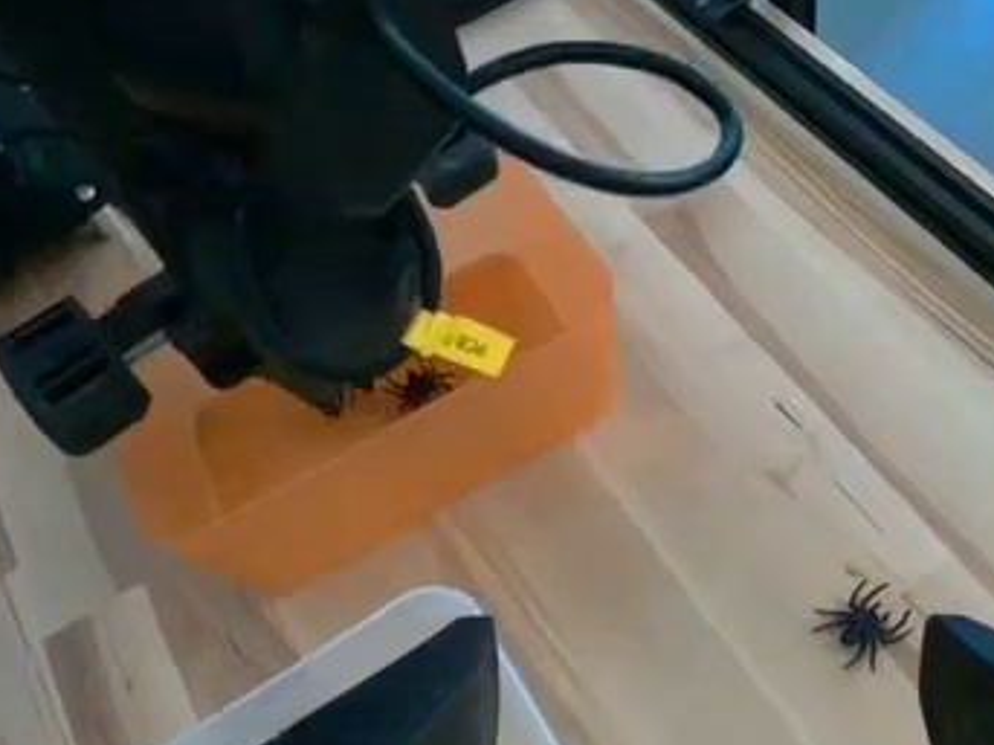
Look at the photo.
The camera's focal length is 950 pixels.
Assuming grippers parked at each side edge of the image and the closer one picks things up, will the left gripper pick up the black spider @ (x=865, y=627)?
Answer: No
Should a planner that only sees the left half of the picture be able to grasp the orange bin @ (x=337, y=468)?
Answer: Yes
